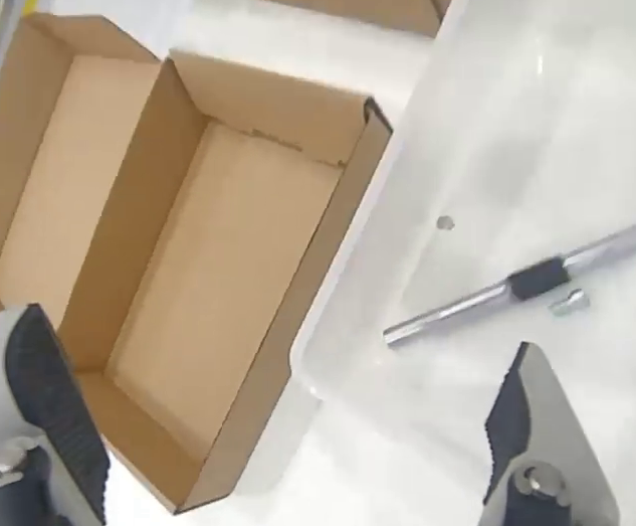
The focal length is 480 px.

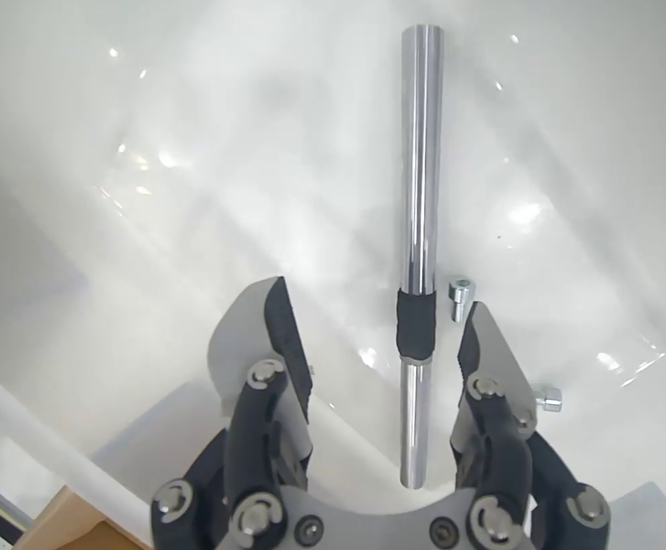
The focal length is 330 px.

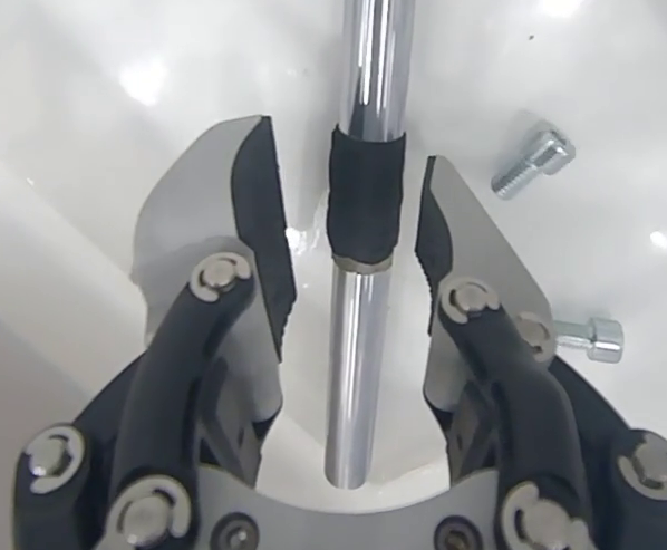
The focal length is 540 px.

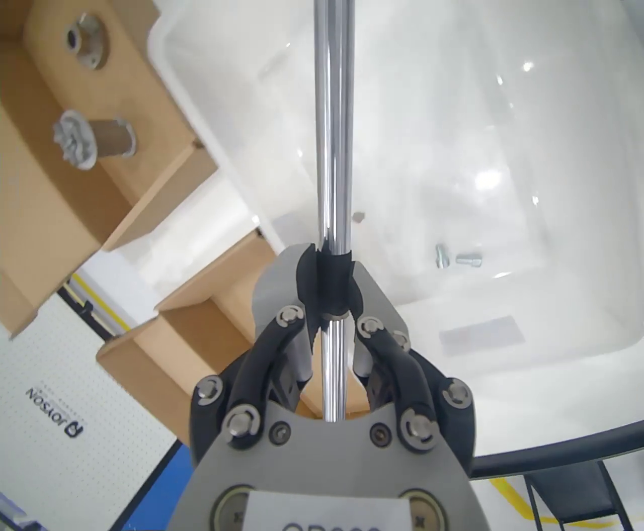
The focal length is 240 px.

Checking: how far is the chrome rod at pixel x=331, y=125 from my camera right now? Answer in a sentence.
The camera sees the chrome rod at pixel x=331, y=125 at a depth of 4.1 inches.

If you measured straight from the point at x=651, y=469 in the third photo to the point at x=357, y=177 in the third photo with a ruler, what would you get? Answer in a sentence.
The point at x=651, y=469 in the third photo and the point at x=357, y=177 in the third photo are 3.1 inches apart.

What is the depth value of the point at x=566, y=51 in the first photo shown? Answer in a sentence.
Measured from the camera, the point at x=566, y=51 in the first photo shown is 13.3 inches away.

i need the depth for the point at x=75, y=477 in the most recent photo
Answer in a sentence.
The point at x=75, y=477 in the most recent photo has a depth from the camera of 53.2 inches.

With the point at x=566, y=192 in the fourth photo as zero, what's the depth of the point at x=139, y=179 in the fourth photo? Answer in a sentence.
The front-to-back separation from the point at x=566, y=192 in the fourth photo back to the point at x=139, y=179 in the fourth photo is 4.8 inches.

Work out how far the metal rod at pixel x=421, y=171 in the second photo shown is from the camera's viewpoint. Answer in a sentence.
Relative to the camera, the metal rod at pixel x=421, y=171 in the second photo shown sits at a depth of 5.1 inches.

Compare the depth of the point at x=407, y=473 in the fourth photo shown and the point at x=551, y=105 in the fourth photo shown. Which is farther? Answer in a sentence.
Seen from the camera, of the point at x=407, y=473 in the fourth photo shown and the point at x=551, y=105 in the fourth photo shown the further one is the point at x=551, y=105 in the fourth photo shown.

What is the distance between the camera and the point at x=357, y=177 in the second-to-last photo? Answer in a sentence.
The scene depth at the point at x=357, y=177 in the second-to-last photo is 5.0 inches.

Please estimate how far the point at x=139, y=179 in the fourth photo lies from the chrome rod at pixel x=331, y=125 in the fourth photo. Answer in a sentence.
A string stretched from the point at x=139, y=179 in the fourth photo to the chrome rod at pixel x=331, y=125 in the fourth photo would measure 11.9 inches.

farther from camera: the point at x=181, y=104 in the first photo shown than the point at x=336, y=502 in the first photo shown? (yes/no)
yes

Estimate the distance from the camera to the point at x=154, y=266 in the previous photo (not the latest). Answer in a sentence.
The z-distance from the camera to the point at x=154, y=266 in the previous photo (not the latest) is 3.9 inches.

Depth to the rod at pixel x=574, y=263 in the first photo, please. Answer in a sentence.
The depth of the rod at pixel x=574, y=263 in the first photo is 12.1 inches.

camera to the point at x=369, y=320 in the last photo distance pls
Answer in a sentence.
The image puts the point at x=369, y=320 in the last photo at a depth of 3.7 inches.

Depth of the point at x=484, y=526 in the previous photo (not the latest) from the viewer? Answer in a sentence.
By my estimate, the point at x=484, y=526 in the previous photo (not the latest) is 2.7 inches from the camera.

